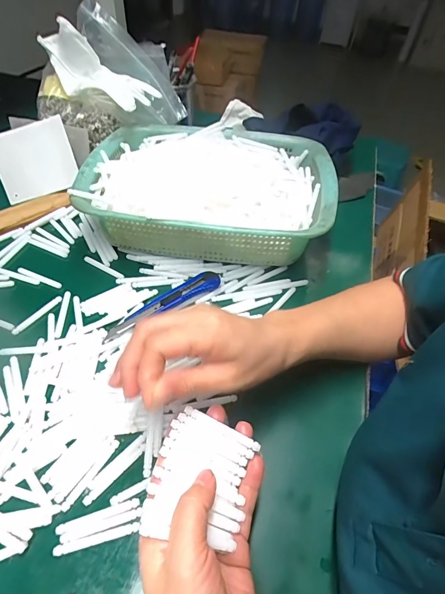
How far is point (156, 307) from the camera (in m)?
0.376
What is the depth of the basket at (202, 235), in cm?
46.1
